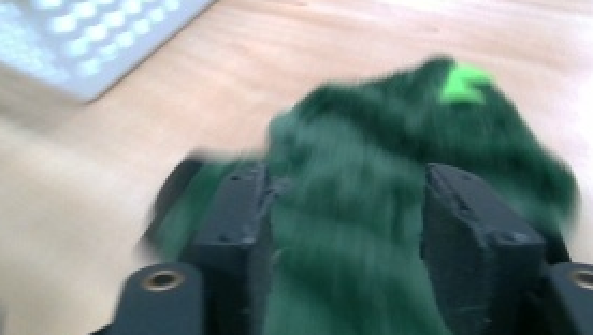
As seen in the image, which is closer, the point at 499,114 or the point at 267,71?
the point at 499,114

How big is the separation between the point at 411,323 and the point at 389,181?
0.06m

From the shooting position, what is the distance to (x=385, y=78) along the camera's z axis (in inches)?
9.91

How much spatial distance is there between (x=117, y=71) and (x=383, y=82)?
17.4 cm

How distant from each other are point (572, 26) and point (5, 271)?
336 mm

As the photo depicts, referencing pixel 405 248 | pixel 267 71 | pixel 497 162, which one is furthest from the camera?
pixel 267 71

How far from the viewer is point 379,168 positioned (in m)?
0.20

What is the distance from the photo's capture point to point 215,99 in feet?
0.93

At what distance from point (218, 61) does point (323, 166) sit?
0.14m

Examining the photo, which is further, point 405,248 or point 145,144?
point 145,144

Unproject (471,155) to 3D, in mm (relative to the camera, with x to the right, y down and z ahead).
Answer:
(75, -5, 199)

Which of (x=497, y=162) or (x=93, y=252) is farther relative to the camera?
(x=93, y=252)

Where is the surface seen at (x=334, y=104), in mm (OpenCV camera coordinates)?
(19, -32, 240)

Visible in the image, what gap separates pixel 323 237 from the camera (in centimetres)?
17.6

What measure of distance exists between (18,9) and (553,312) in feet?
0.91

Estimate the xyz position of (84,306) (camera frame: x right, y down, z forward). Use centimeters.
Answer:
(-9.4, 6.2, 20.9)

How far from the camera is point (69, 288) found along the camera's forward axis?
216mm

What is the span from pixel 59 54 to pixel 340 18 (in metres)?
0.18

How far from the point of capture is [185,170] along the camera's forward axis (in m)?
0.21

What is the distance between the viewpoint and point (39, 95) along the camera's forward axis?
1.046 feet

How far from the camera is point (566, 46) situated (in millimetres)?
262

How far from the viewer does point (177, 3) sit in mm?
327

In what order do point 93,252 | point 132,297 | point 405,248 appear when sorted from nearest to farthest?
point 132,297, point 405,248, point 93,252
